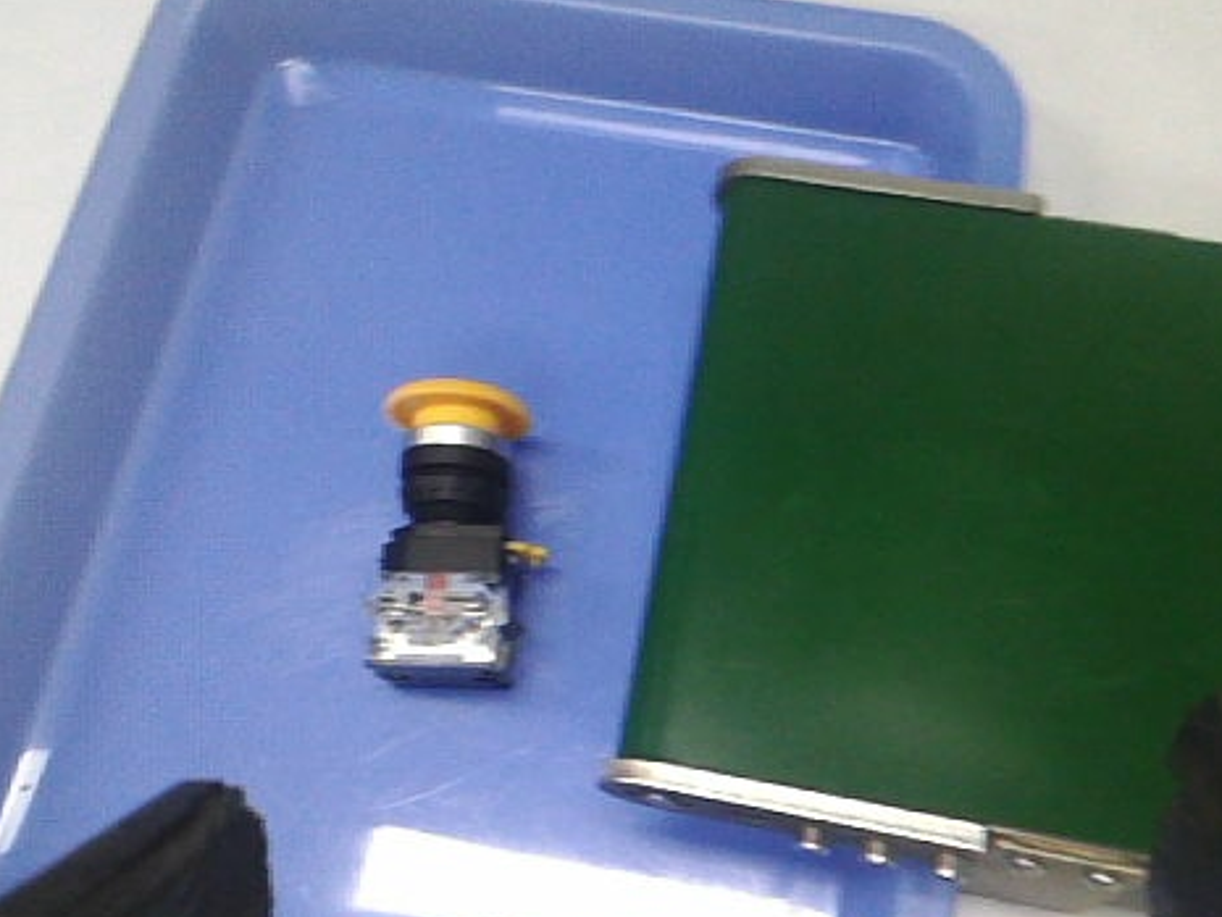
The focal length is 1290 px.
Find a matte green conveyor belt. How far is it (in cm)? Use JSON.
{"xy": [1052, 511], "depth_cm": 29.0}
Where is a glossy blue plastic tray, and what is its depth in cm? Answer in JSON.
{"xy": [135, 458], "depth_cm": 37.1}
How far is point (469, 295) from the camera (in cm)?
38.9
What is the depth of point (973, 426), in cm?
29.8
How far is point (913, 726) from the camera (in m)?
0.27
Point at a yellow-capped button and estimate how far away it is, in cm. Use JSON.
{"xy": [450, 547], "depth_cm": 32.9}
